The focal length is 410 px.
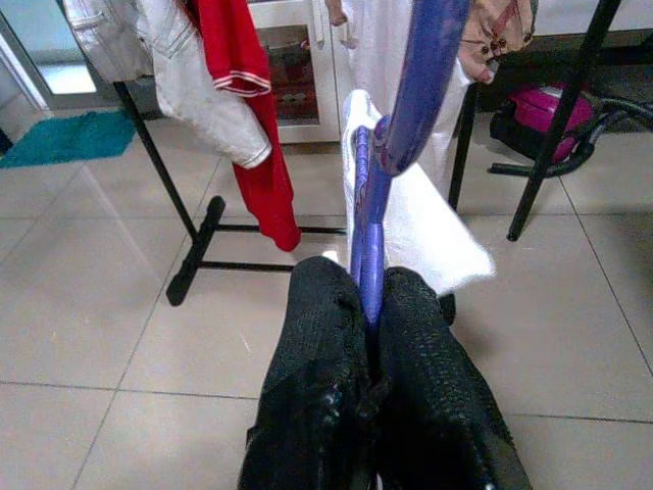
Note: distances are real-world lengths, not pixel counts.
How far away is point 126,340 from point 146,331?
48mm

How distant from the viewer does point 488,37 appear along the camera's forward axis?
0.526 meters

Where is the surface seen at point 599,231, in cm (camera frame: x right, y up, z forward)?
(70.4, 2.6, 105.2)

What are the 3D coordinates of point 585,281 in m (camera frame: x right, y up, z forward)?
(0.604, -0.094, 0.952)

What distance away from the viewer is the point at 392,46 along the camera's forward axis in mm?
672

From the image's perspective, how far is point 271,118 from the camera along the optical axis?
0.637 m

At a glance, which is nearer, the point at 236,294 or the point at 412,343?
the point at 412,343

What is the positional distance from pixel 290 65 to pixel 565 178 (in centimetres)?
87.5

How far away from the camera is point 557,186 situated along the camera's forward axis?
1186 mm

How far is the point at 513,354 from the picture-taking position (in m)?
0.844

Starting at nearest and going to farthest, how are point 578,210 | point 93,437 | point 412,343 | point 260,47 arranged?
point 412,343 < point 260,47 < point 93,437 < point 578,210

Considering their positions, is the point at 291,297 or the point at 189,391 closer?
the point at 291,297

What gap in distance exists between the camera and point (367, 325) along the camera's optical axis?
7.6 centimetres

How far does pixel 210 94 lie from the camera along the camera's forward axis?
0.598 m

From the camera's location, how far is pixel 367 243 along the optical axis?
3.33 inches

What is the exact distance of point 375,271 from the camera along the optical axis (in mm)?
82

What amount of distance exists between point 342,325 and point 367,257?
0.067 feet

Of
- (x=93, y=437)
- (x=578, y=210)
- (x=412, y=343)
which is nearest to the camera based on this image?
(x=412, y=343)

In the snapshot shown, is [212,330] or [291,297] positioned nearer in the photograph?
[291,297]

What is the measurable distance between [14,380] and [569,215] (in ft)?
4.652

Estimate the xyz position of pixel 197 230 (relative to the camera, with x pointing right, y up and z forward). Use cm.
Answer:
(-37.4, 3.1, 117.3)

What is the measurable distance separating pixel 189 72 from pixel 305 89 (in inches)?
27.10

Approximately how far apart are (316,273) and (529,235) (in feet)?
3.699
